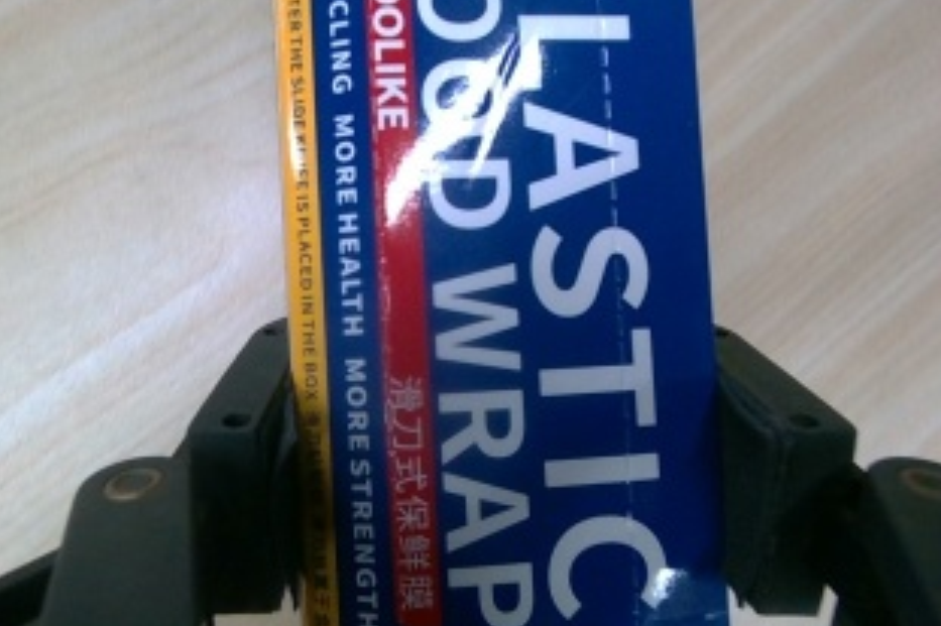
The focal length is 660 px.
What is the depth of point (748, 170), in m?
0.143
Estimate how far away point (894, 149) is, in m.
0.149
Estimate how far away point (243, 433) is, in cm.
6.9
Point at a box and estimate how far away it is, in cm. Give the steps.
Pixel: (497, 246)
Endpoints: (293, 329), (710, 308)
Span in pixels = sqrt((710 - 293)^2 + (329 - 308)^2) = 418 px
Real span: about 5.0 cm
Depth = focal length * real span / span in pixels = 660 * 5.0 / 418 = 7.9 cm
